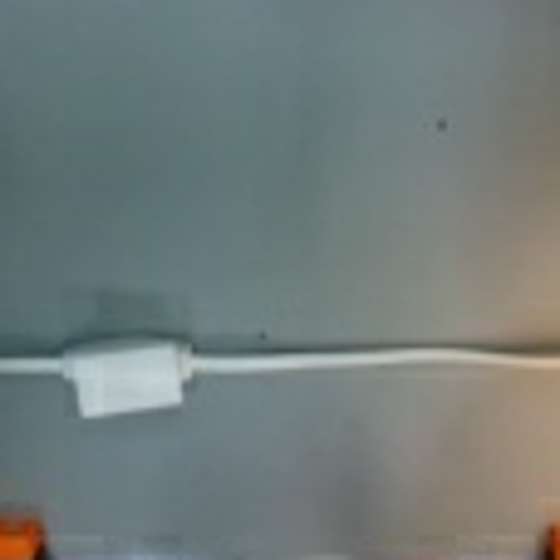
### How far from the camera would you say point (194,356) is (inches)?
13.7in

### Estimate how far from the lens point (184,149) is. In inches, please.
12.7in

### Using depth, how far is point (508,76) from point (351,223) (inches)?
3.4in

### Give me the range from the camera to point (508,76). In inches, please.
12.0in

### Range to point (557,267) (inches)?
13.0in

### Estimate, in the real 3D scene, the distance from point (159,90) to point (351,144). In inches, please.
3.3in

